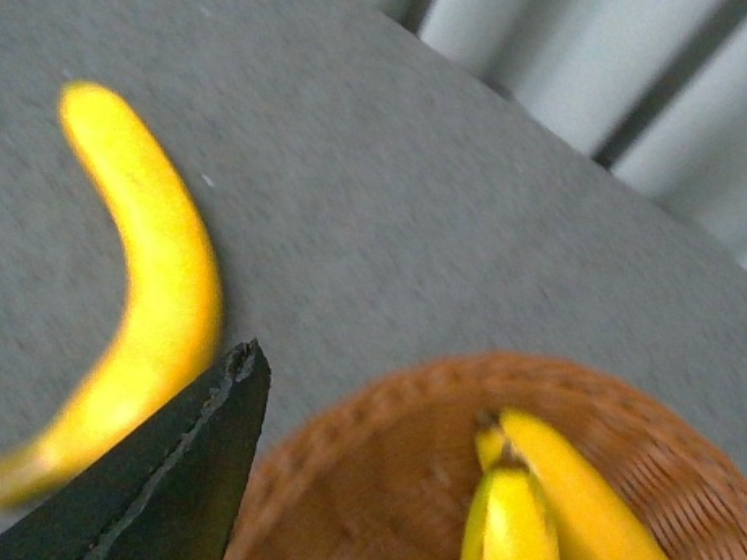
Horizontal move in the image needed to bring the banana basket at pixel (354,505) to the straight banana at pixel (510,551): right.
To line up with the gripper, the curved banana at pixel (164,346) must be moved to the right in this image.
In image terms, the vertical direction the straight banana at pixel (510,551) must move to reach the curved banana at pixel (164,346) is up.
